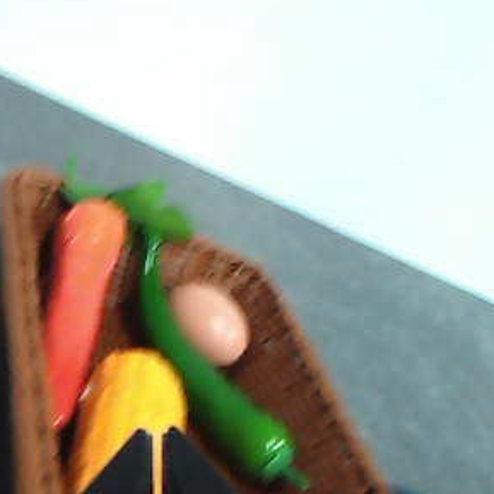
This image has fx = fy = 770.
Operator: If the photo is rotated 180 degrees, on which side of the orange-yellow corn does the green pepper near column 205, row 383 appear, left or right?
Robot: Left
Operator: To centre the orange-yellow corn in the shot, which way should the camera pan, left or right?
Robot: Left
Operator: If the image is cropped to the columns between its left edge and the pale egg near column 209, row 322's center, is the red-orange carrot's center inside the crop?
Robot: Yes
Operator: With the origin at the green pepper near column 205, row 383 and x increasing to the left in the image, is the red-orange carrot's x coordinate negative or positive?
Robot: Positive
